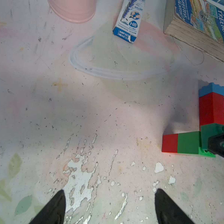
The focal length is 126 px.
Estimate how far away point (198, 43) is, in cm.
30.9
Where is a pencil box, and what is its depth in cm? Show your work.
Position in the image: (127, 23)
Edge pixels: (118, 14), (140, 22)
Size in pixels = √((140 − 118)² + (22 − 14)²) = 23 px
Physical size ≈ 4.9 cm
Distance = focal length × physical size ÷ size in pixels = 126 × 4.9 ÷ 23 = 26.8 cm
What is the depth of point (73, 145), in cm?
20.8
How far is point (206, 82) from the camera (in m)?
0.313
